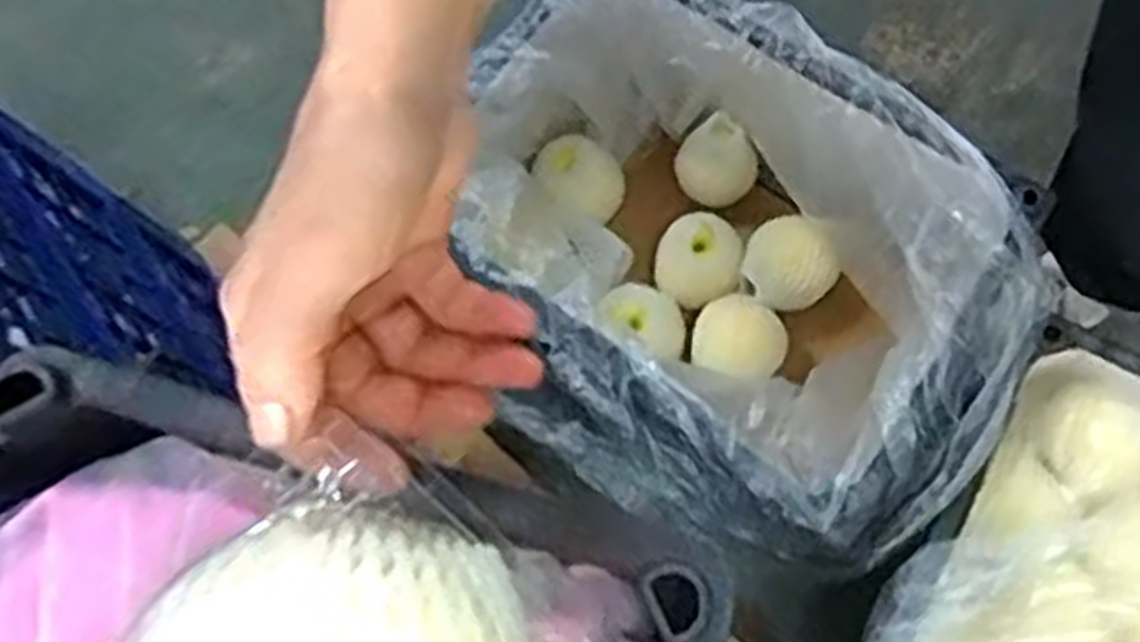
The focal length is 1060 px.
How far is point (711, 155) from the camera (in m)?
1.08
